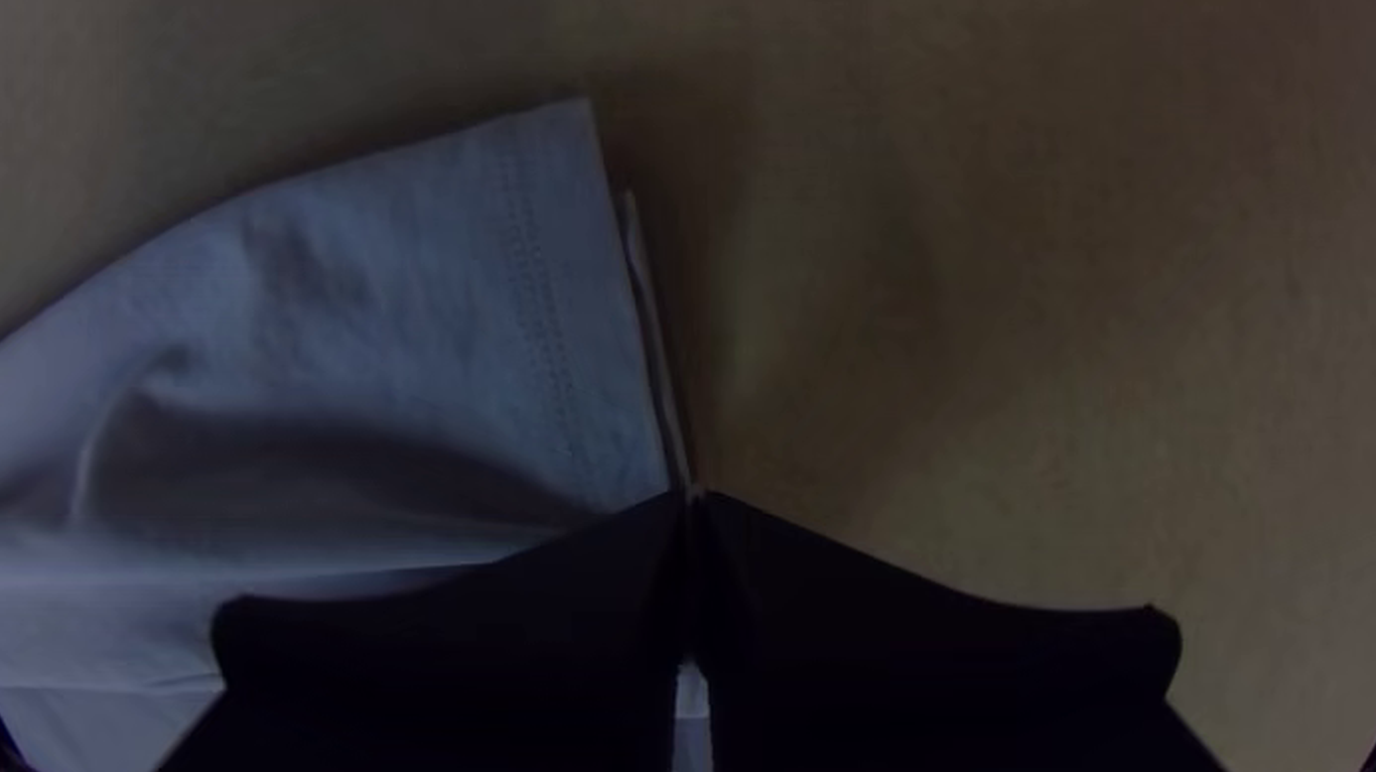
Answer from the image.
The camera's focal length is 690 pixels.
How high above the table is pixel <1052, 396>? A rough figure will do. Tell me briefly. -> Its height is 0 cm.
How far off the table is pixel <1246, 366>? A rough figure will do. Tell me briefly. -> It's 0 cm up.
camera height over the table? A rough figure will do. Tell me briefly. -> The camera is at 12 cm.
